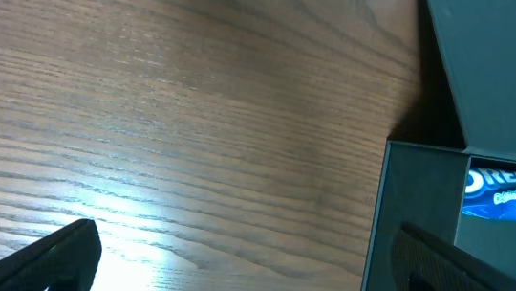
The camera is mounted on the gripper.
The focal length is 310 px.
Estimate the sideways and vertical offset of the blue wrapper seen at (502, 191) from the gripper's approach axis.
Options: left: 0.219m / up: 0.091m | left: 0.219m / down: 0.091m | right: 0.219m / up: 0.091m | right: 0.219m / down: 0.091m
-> right: 0.219m / down: 0.091m
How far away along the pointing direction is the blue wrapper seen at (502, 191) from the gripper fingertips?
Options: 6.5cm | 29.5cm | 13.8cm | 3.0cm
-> 13.8cm
